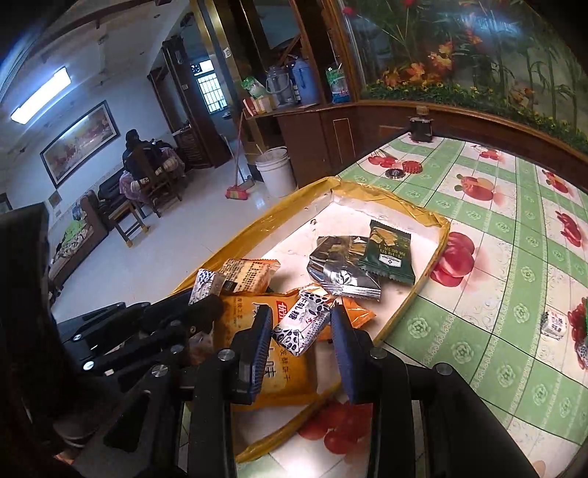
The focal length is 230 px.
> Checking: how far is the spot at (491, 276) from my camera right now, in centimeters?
17.5 cm.
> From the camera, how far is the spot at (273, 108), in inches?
59.3 in.
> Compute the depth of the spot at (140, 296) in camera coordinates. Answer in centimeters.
151.4 cm.
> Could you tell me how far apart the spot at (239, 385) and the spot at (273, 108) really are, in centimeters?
187.1 cm.
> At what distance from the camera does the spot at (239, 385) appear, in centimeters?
6.9 cm.
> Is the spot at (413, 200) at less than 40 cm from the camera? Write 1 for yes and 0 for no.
1
